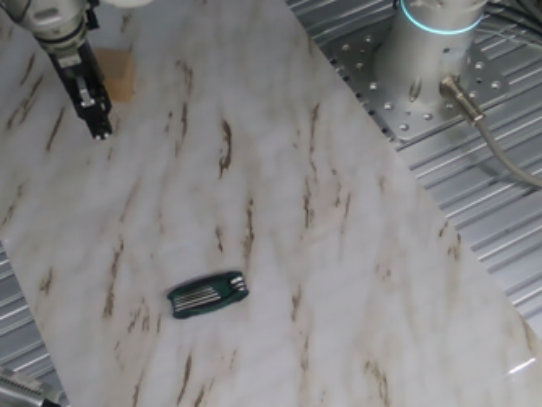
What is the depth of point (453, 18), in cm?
106.3
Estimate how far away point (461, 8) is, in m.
1.05
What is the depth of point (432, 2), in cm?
104.7
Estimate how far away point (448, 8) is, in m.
1.05
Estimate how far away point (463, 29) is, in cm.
109.0
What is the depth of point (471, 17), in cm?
107.2
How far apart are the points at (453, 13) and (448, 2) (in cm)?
2.4
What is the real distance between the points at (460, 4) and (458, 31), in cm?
6.0
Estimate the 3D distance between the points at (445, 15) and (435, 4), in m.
0.02
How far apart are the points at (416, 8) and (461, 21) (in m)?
0.07
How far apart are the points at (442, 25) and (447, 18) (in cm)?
1.4
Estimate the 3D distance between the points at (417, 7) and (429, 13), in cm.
1.9
